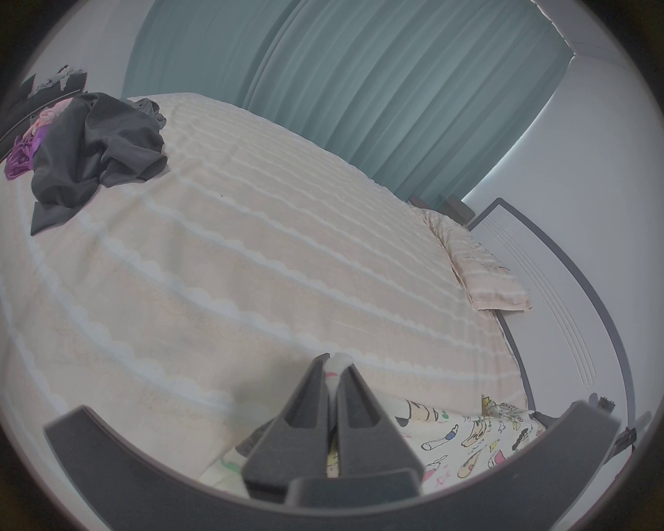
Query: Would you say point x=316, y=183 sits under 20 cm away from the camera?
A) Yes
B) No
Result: B
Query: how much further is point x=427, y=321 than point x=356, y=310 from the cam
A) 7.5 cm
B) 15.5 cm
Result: A
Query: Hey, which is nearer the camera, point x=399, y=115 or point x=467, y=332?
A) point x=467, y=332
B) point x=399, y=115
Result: A
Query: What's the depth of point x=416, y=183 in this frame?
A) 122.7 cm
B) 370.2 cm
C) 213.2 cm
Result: A
